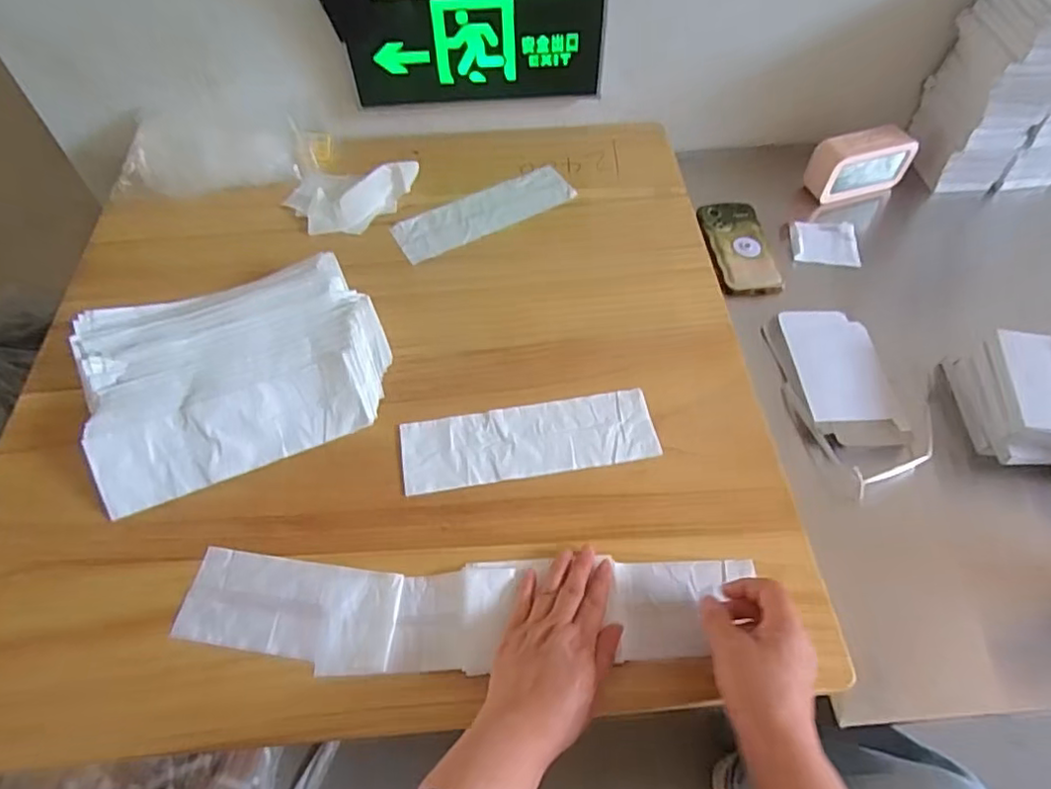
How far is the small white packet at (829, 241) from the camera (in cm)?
84.1
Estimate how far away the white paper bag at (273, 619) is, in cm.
53.0
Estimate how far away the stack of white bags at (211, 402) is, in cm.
64.5
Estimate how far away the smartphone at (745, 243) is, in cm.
82.1
